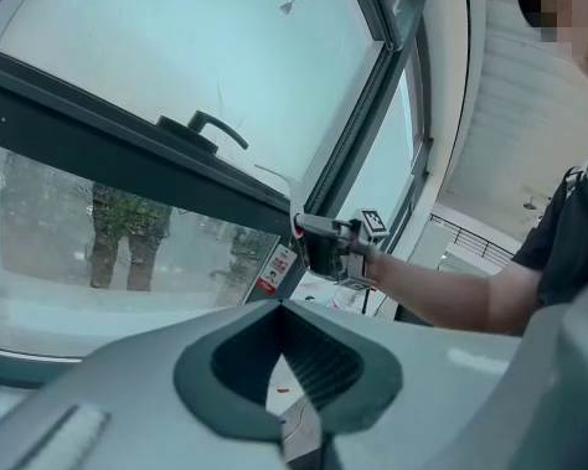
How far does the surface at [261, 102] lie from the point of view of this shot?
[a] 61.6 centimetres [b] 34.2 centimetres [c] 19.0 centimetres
[b]
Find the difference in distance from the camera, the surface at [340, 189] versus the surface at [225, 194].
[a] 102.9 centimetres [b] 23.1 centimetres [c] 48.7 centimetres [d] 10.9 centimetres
[b]
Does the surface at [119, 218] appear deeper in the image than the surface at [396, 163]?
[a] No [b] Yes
[a]
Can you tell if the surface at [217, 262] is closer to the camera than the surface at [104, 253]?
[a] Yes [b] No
[b]
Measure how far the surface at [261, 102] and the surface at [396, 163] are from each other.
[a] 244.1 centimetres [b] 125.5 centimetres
[b]
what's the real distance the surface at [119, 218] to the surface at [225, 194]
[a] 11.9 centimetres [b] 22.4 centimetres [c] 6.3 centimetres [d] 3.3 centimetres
[b]
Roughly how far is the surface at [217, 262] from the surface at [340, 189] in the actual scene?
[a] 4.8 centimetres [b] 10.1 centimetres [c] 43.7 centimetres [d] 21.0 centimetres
[c]
